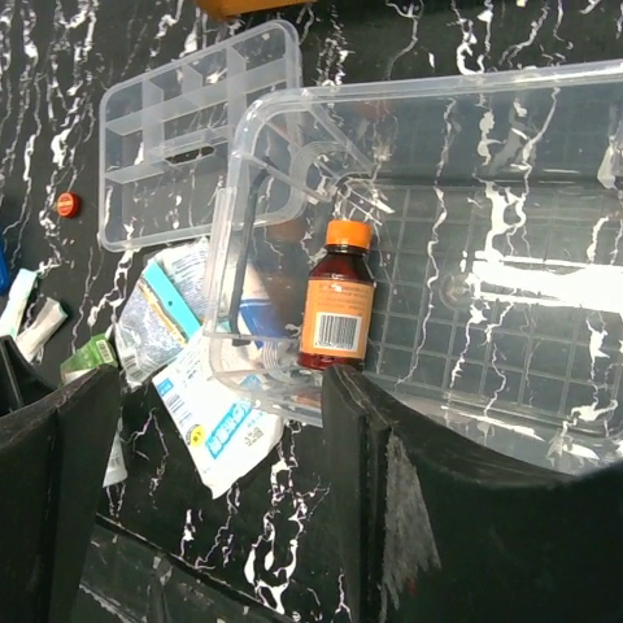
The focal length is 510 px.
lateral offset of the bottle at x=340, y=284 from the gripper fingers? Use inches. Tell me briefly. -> Should be 2.7 inches right.
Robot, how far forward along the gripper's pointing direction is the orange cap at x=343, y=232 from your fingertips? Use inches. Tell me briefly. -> Something like 6.6 inches.
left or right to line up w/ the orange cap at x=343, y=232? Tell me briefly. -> The orange cap at x=343, y=232? right.
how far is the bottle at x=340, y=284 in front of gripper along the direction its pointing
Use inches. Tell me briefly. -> 5.4 inches along the approach axis.
